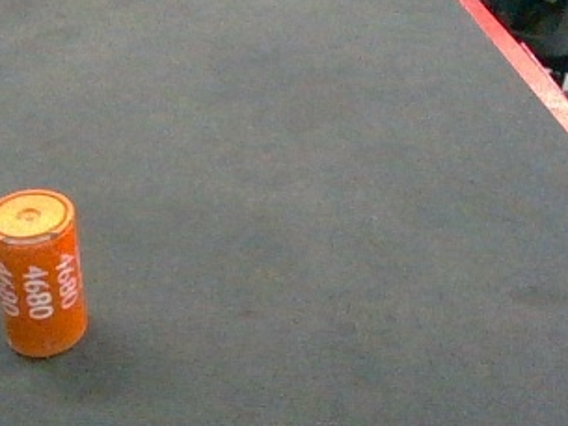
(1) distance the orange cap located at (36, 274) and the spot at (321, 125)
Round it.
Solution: roughly 36 centimeters
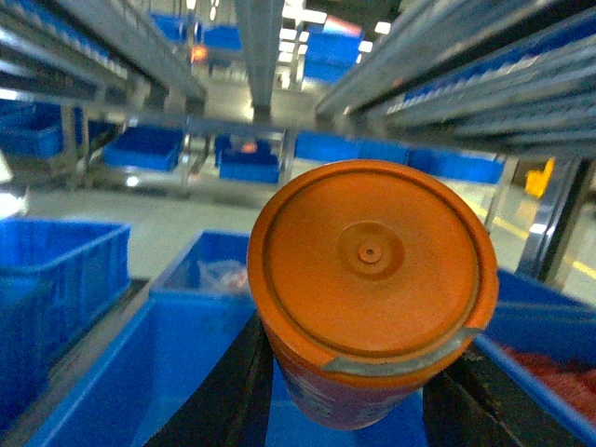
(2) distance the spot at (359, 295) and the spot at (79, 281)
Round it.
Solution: roughly 78 centimeters
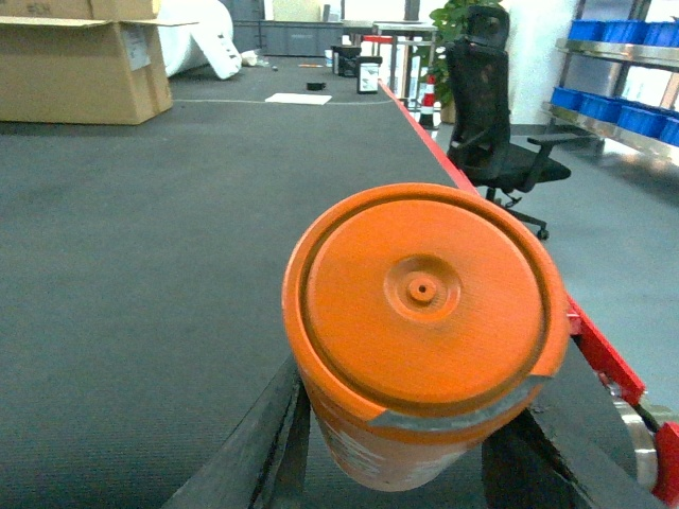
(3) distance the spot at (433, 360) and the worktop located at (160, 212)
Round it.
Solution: roughly 71 centimeters
